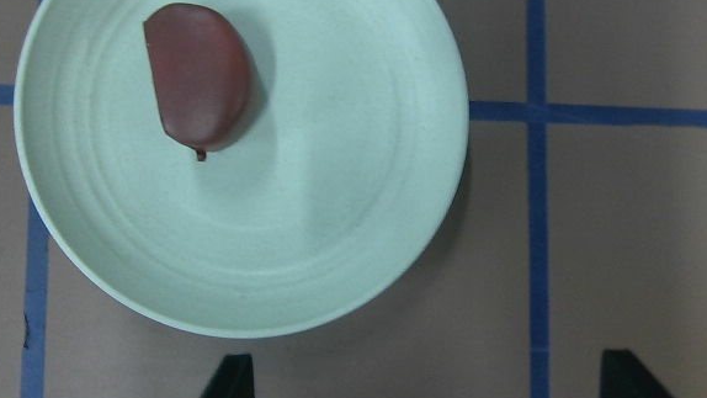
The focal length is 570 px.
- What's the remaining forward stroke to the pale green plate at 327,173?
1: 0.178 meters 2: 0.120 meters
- 2
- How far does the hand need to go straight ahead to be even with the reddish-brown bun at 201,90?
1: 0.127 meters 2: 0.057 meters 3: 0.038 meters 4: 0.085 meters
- 4
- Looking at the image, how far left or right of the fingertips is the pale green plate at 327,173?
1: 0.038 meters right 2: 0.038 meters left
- 2
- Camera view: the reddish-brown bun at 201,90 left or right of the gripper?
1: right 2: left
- 2
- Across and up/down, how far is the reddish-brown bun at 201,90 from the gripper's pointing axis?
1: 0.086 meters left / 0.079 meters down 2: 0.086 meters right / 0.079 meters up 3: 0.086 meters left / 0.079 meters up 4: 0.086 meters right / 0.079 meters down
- 3
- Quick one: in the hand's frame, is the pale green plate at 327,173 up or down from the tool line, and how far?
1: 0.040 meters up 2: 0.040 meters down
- 1
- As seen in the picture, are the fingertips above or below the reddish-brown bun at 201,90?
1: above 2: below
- 2
